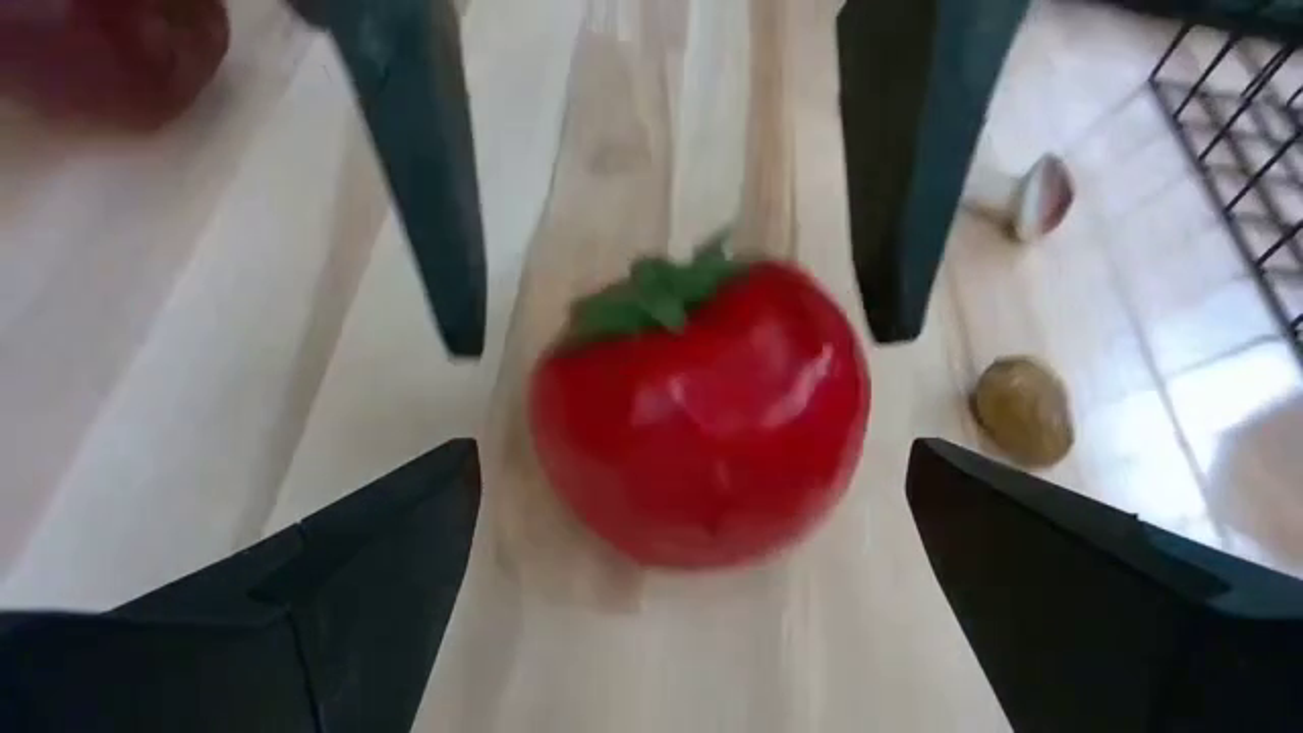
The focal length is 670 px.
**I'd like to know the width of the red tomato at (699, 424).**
Approximately 6.2 cm.

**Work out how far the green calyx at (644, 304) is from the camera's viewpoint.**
It's 11.6 cm away.

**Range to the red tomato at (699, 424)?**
11.0 cm, roughly.

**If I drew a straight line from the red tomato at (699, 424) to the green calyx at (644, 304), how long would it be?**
They're about 2.3 cm apart.

